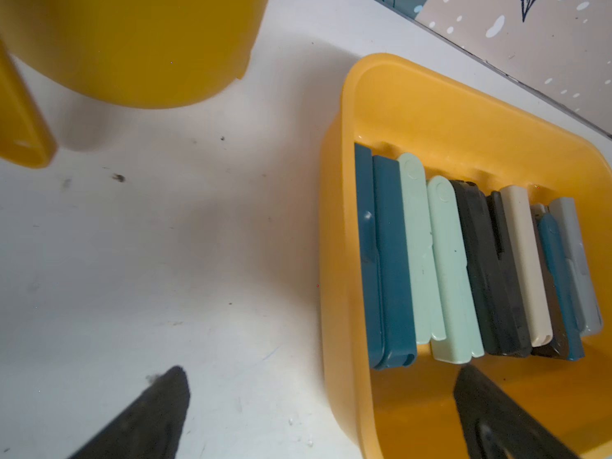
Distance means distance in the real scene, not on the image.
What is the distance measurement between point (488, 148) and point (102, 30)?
31.0 cm

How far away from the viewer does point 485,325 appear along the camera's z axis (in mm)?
214

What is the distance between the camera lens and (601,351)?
28.0 cm

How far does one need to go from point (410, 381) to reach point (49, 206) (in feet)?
0.835

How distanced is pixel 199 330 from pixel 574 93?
2.216 feet

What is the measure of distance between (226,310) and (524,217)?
0.280 m

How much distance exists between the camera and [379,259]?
0.187 metres

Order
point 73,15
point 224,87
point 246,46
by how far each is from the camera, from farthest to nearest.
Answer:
1. point 224,87
2. point 246,46
3. point 73,15

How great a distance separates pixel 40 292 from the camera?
0.480 ft

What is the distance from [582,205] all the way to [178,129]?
1.401 ft

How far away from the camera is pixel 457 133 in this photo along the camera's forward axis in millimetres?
247

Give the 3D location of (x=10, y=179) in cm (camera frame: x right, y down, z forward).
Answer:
(-15.2, -2.4, 15.1)

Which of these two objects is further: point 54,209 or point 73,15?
point 54,209

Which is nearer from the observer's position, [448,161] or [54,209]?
[54,209]

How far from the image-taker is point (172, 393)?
0.089 m

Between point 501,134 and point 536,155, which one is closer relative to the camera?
point 501,134

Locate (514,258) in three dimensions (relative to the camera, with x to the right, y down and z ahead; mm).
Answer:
(193, 25, 246)

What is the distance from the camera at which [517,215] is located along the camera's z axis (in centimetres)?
25.5

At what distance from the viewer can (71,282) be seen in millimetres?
152

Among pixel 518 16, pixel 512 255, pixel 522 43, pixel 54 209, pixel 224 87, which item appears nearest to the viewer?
pixel 54 209

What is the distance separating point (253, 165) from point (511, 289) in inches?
9.49

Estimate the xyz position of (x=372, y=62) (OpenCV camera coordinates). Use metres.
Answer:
(0.043, -0.099, 0.171)

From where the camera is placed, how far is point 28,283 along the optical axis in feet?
0.478
